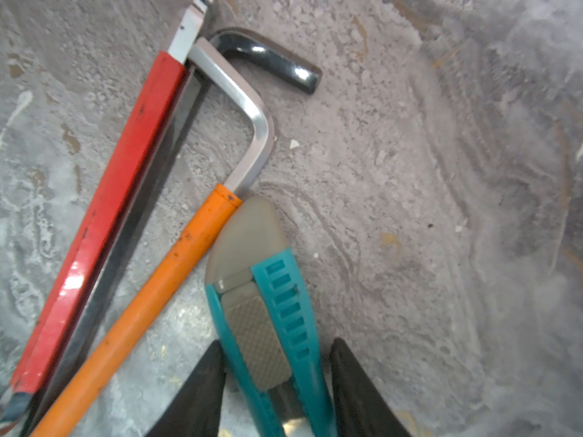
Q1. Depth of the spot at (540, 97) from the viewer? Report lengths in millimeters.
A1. 100 mm

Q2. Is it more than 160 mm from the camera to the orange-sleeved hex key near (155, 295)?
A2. no

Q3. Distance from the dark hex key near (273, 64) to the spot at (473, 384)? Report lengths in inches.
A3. 6 in

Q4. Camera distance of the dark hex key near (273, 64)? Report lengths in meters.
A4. 0.09 m

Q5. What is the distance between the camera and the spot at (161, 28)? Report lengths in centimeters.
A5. 9 cm

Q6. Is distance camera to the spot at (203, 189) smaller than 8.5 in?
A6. yes

